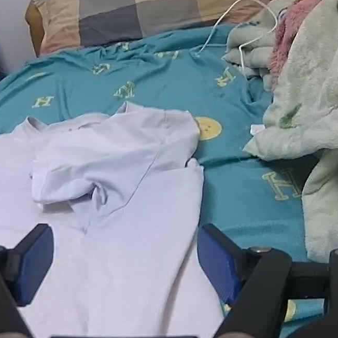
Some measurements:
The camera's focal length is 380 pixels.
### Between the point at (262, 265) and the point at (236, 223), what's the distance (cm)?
Estimated: 31.1 cm.

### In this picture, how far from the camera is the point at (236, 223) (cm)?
The camera is 39.4 cm from the point at (236, 223).

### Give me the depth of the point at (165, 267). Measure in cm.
That's 32.3 cm.

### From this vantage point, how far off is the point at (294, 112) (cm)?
Approximately 44.9 cm.

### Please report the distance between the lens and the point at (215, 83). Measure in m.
Its depth is about 0.732 m.

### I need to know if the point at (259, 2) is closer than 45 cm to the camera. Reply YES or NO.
NO

